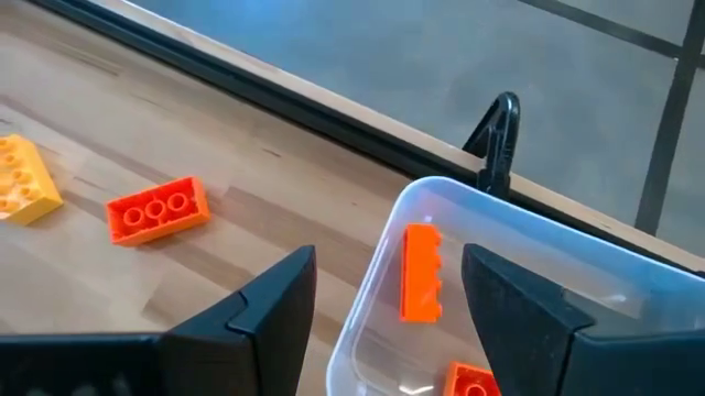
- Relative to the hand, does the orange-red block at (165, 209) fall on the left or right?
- Left
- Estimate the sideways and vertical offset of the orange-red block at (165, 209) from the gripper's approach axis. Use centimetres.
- Left by 15.1 centimetres / down by 4.2 centimetres
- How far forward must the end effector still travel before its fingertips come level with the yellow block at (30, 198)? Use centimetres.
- 14.7 centimetres
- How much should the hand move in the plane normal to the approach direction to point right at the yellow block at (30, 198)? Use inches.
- Left by 9.9 inches / down by 1.4 inches
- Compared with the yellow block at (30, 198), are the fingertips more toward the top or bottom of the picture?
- Bottom
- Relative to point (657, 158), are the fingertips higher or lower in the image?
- Lower
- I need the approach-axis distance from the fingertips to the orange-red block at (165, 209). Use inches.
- 5.6 inches
